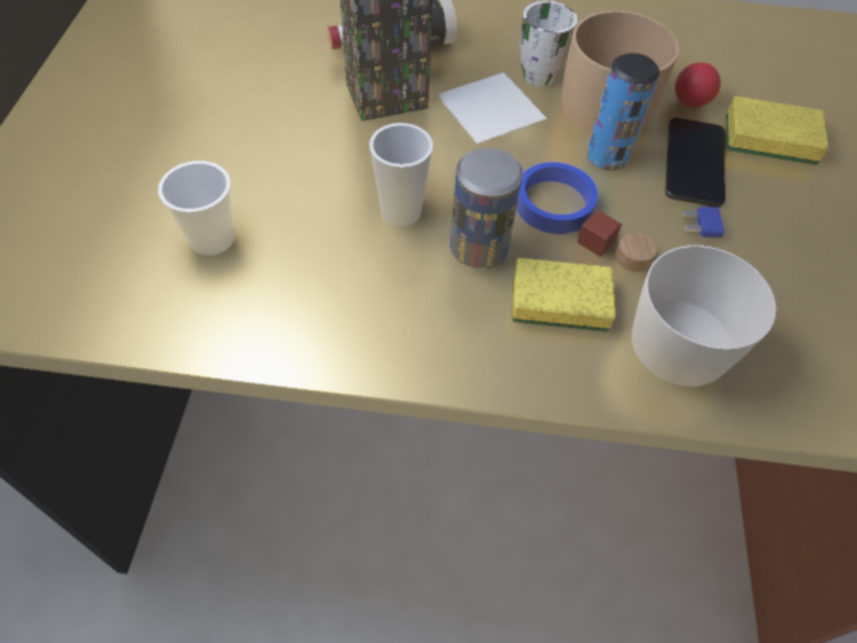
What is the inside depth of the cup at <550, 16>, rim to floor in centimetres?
8.6 cm
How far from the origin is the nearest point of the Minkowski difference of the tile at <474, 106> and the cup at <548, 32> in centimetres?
1.8 cm
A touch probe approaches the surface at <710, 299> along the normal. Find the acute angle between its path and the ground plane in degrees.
7°
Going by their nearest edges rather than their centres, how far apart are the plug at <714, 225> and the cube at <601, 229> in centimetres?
8.4 cm
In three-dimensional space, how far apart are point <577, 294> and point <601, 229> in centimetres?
9.2 cm
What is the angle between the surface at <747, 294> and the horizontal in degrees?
85°
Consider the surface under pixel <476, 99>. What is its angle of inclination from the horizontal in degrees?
0°
